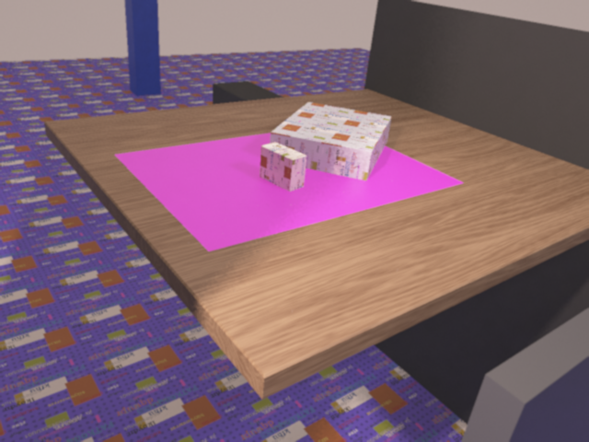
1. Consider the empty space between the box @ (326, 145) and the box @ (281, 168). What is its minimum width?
About 45 mm.
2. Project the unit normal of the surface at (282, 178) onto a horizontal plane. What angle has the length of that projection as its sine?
About 90 degrees.
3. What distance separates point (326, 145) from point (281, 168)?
About 104 mm.
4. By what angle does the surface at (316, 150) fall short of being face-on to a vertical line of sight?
About 90 degrees.
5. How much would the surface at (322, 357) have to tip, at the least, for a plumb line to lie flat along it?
About 0 degrees.
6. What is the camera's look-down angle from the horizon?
About 28 degrees.
